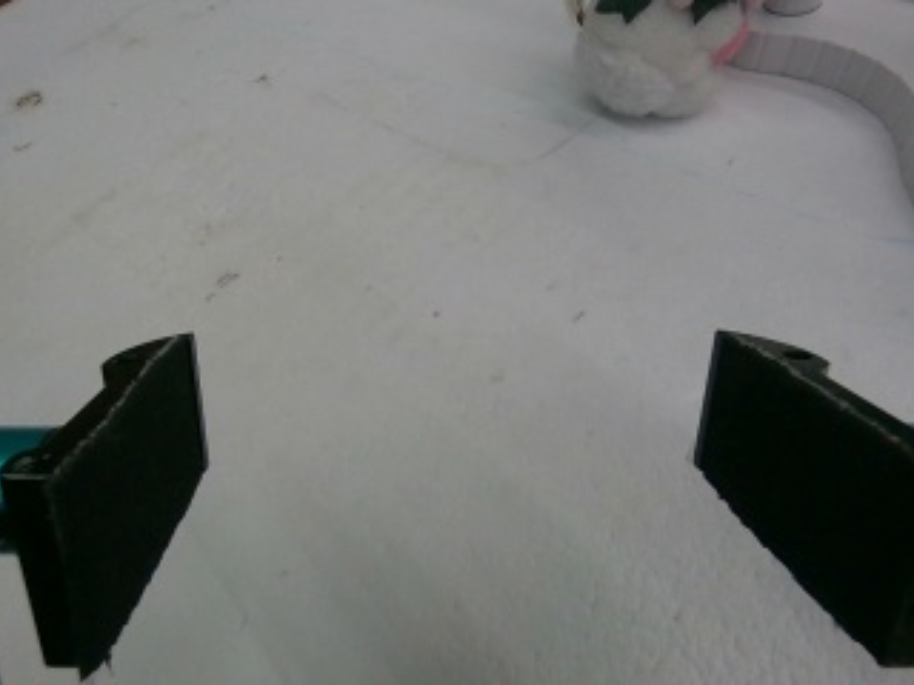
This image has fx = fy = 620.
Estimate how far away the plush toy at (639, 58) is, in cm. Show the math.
Real size ≈ 5.2 cm
Opposite edges: (578, 58), (729, 58)
Size in pixels = 729 − 578 = 151 px
Depth = focal length × real size / size in pixels = 620 × 5.2 / 151 = 21.4 cm
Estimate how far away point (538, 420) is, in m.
0.171
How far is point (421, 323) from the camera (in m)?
0.201
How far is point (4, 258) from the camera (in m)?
0.273
